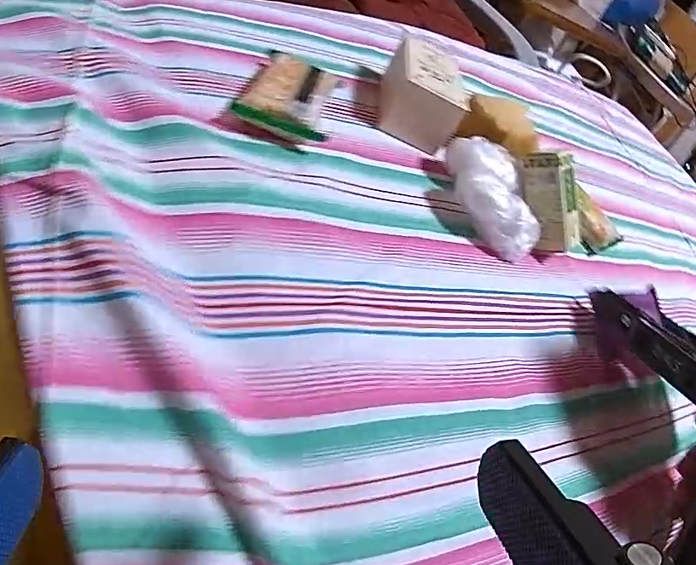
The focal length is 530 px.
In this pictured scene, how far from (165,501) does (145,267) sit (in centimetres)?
10.1

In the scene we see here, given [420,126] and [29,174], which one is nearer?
[29,174]

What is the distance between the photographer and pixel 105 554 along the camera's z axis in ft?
0.482

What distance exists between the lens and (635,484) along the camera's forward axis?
275 mm

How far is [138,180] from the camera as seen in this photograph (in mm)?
260

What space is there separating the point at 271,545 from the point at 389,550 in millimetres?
50

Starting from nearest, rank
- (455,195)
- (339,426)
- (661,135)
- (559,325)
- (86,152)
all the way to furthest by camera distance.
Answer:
(339,426)
(86,152)
(559,325)
(455,195)
(661,135)

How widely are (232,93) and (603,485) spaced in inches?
13.40

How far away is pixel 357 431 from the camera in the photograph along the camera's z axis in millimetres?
219

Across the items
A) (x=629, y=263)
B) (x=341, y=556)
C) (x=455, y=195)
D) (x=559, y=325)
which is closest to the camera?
(x=341, y=556)

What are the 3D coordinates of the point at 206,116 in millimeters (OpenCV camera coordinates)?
(-85, -104, 306)

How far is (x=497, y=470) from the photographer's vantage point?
0.104m

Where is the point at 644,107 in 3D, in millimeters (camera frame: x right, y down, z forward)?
(1259, -708, 1841)

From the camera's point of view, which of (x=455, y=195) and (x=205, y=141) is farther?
(x=455, y=195)

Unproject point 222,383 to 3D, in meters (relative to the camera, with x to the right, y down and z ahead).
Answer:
(-0.050, 0.041, 0.205)

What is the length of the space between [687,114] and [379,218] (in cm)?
186.8

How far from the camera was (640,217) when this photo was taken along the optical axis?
20.80 inches

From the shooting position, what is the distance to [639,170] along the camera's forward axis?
635mm

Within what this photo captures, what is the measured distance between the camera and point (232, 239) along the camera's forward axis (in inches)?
10.10

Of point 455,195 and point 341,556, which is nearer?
point 341,556

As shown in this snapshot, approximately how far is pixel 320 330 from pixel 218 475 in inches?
3.45

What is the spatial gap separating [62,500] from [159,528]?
36mm

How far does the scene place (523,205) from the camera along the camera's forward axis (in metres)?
0.342
